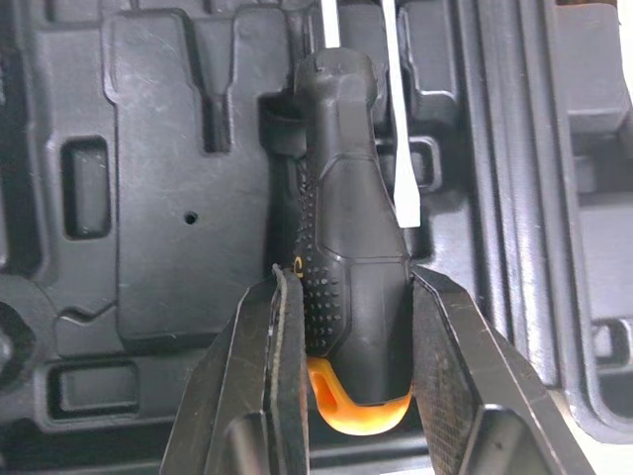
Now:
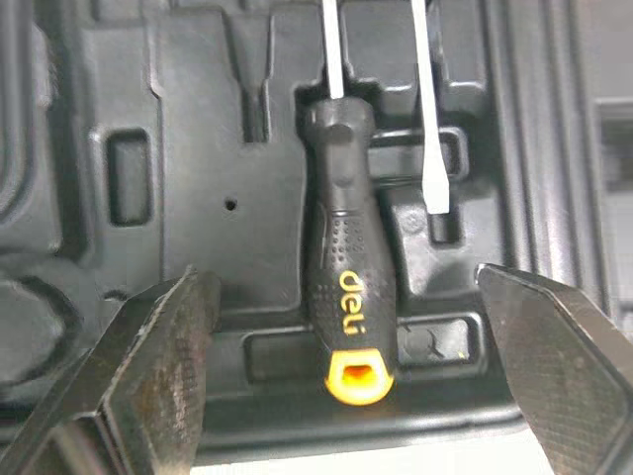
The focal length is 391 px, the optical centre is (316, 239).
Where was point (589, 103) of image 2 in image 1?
[563, 114]
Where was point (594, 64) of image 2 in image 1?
[568, 74]
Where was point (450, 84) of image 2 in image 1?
[421, 93]
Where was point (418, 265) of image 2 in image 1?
hidden
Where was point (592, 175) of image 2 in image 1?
[565, 188]
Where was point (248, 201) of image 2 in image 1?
[209, 214]
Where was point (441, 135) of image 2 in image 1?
[414, 144]
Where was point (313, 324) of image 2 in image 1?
hidden
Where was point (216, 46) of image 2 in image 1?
[175, 50]
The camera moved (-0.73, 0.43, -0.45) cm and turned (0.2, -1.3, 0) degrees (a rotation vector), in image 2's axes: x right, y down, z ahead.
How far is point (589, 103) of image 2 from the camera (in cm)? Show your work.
In image 1: (563, 114)
Lens distortion: too large to triangulate
Depth by eye ~ 10.7 cm
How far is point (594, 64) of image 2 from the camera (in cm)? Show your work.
In image 1: (568, 74)
Lens distortion: too large to triangulate
Depth by eye ~ 11.1 cm
